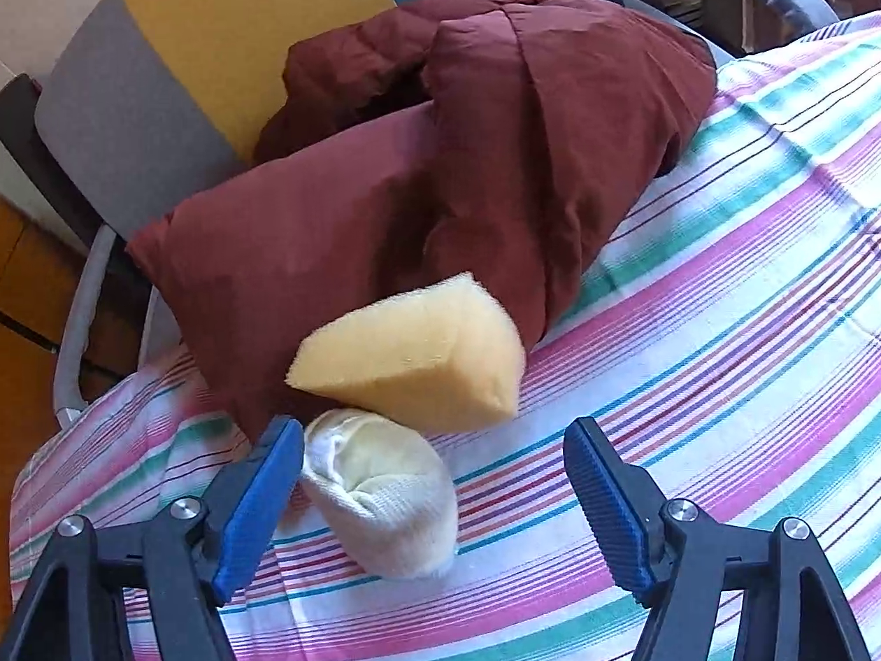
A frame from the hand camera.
**Question:** Would someone who claims the striped cloth located at (778, 335) lies left of the image centre be mistaken?
**Answer:** yes

**Question:** Would the test x < width / 2 evaluate to true for the striped cloth located at (778, 335)?
**Answer:** no

